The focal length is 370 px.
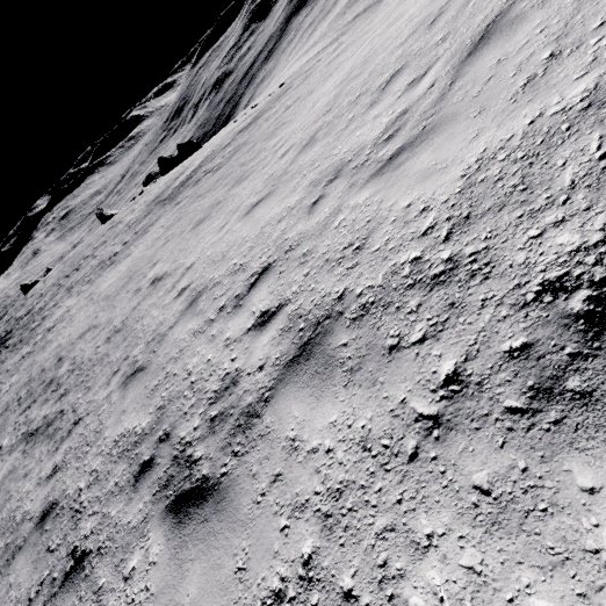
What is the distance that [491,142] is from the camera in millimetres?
2924

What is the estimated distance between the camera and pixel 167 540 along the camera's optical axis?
3.43 m

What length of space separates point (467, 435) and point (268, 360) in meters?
2.23

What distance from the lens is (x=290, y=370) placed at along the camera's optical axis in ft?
11.1

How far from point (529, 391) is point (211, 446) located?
2.93 metres

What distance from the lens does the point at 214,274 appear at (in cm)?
696

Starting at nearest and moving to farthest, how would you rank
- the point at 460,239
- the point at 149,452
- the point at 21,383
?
the point at 460,239 < the point at 149,452 < the point at 21,383

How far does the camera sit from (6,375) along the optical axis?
21.9 m

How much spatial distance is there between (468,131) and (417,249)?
134 centimetres

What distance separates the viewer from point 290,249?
5.07 m

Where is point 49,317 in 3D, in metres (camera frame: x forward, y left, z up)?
(24.15, 16.70, -0.88)

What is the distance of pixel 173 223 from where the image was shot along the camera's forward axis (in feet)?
48.5

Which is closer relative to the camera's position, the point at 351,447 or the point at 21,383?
the point at 351,447

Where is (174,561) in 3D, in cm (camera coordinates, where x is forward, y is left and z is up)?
(318, 106, -211)

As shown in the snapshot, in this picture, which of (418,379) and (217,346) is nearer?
(418,379)

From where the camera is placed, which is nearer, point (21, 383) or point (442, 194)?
point (442, 194)

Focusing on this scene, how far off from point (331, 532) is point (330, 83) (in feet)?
37.4

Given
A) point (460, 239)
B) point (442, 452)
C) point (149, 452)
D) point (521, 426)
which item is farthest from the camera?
point (149, 452)

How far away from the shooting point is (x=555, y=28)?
3173 mm

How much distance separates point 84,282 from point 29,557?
20294mm

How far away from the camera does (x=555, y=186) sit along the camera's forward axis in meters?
2.22

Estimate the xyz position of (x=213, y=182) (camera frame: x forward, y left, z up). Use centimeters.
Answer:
(1449, 361, 484)

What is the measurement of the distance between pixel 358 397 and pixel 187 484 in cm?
216
